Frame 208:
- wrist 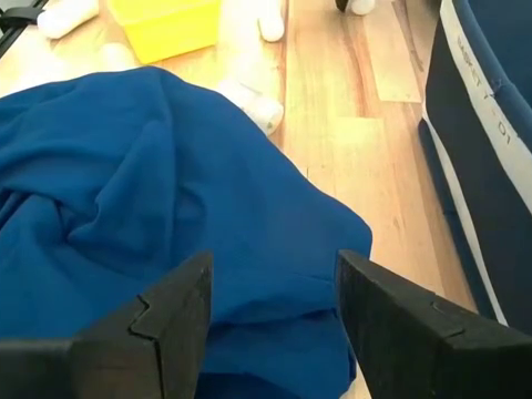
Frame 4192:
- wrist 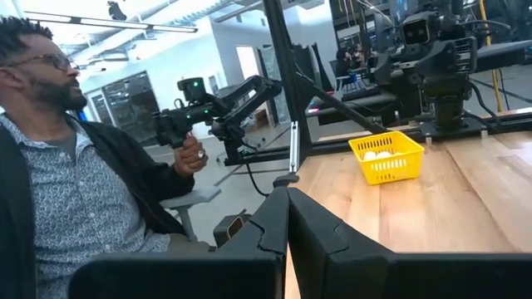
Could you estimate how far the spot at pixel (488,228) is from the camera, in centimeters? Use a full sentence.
Seen from the camera, the spot at pixel (488,228) lies at a depth of 33.4cm.
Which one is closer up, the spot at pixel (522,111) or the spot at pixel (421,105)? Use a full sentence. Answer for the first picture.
Checking the spot at pixel (522,111) against the spot at pixel (421,105), the one with less depth is the spot at pixel (522,111).
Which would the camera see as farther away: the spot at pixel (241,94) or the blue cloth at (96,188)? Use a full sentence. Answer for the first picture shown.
In terms of distance to the camera, between the spot at pixel (241,94) and the blue cloth at (96,188) the larger belongs to the spot at pixel (241,94).
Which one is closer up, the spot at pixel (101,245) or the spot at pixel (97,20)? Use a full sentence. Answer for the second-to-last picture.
Of the spot at pixel (101,245) and the spot at pixel (97,20), the camera is closer to the spot at pixel (101,245).
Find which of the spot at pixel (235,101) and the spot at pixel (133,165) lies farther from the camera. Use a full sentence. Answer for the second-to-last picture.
Between the spot at pixel (235,101) and the spot at pixel (133,165), the more distant from the lens is the spot at pixel (235,101).
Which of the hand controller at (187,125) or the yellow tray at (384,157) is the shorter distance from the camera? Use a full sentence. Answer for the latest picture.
Between the hand controller at (187,125) and the yellow tray at (384,157), the lens is nearest to the yellow tray.
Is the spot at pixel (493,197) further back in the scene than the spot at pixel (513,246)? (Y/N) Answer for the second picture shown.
Y
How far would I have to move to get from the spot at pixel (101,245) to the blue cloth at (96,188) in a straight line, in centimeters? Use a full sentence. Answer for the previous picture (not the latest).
The Euclidean distance from the spot at pixel (101,245) to the blue cloth at (96,188) measures 3.3cm.
